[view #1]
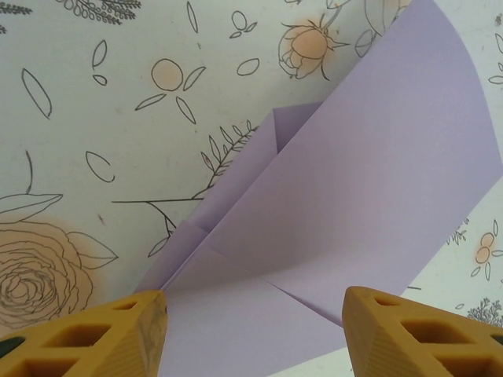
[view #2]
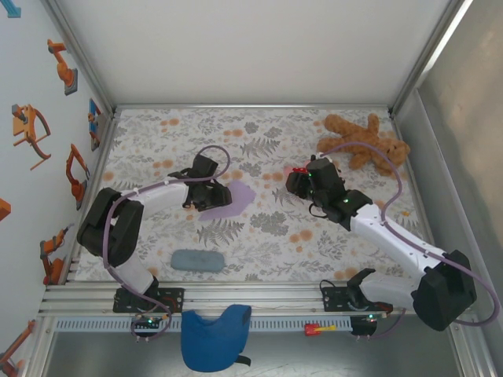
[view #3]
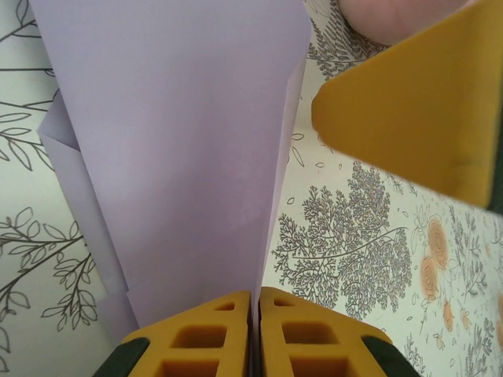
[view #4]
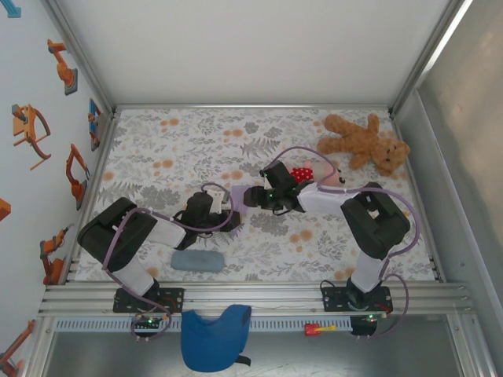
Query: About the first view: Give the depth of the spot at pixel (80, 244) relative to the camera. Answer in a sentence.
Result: Relative to the camera, the spot at pixel (80, 244) sits at a depth of 9.4 cm.
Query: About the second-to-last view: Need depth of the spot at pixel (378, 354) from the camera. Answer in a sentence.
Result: Relative to the camera, the spot at pixel (378, 354) sits at a depth of 5.7 cm.
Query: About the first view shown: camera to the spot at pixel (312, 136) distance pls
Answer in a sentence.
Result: In camera coordinates, the spot at pixel (312, 136) has a depth of 10.8 cm.
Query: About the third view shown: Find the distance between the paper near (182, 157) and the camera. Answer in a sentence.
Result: From where the picture was taken, the paper near (182, 157) is about 11.1 cm away.
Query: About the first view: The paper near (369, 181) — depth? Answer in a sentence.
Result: The range from the camera to the paper near (369, 181) is 12.0 cm.
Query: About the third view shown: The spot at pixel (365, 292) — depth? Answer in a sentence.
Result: The camera's distance to the spot at pixel (365, 292) comes out to 16.4 cm.
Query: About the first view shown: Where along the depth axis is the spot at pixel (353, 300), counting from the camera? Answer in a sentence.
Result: Along the camera's viewing axis, the spot at pixel (353, 300) is 8.5 cm out.
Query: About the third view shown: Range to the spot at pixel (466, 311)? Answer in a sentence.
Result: The camera's distance to the spot at pixel (466, 311) comes out to 26.1 cm.
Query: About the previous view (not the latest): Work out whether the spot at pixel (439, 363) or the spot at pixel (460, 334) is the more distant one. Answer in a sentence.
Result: Comparing the spot at pixel (460, 334) and the spot at pixel (439, 363), the more distant object is the spot at pixel (460, 334).
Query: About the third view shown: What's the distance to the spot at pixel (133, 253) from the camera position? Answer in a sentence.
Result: The distance between the lens and the spot at pixel (133, 253) is 9.1 cm.
